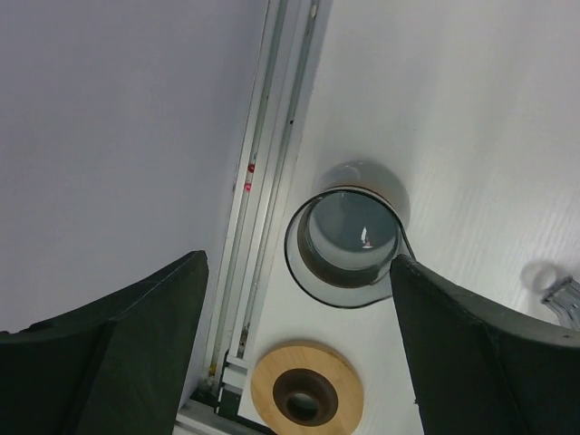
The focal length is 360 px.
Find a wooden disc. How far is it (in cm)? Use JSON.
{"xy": [306, 389], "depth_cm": 35.6}
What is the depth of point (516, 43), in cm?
26.8
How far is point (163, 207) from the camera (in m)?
0.280
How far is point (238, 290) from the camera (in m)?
0.405
